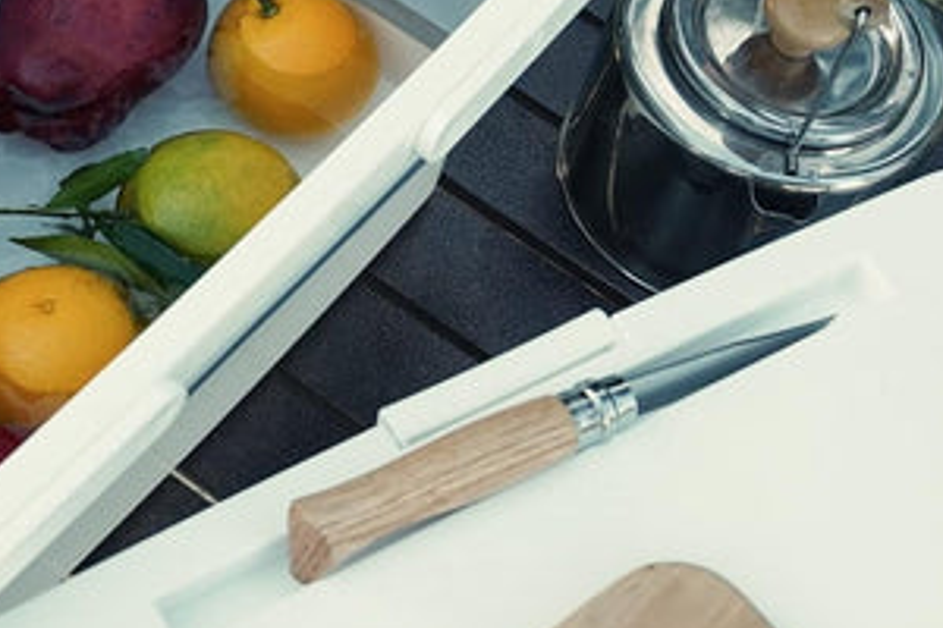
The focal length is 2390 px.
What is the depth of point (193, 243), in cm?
89.2
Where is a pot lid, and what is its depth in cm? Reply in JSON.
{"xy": [774, 89], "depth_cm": 83.8}
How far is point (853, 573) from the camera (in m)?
0.80
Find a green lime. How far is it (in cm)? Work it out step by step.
Location: (205, 189)
Edge pixels: (121, 208), (293, 171)
Size in the image = sqrt((293 - 121)^2 + (208 - 171)^2) = 176 px
True size ≈ 6.6 cm
Distance from the camera = focal length * true size / size in the image = 2390 * 6.6 / 176 = 89.6 cm
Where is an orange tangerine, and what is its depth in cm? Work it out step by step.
Location: (293, 58)
Edge pixels: (218, 17), (366, 98)
Size in the image = sqrt((366 - 218)^2 + (98 - 17)^2) = 169 px
True size ≈ 6.7 cm
Distance from the camera = focal length * true size / size in the image = 2390 * 6.7 / 169 = 94.8 cm
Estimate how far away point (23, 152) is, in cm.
96.1
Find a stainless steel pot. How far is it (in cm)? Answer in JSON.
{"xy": [752, 86], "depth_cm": 84.1}
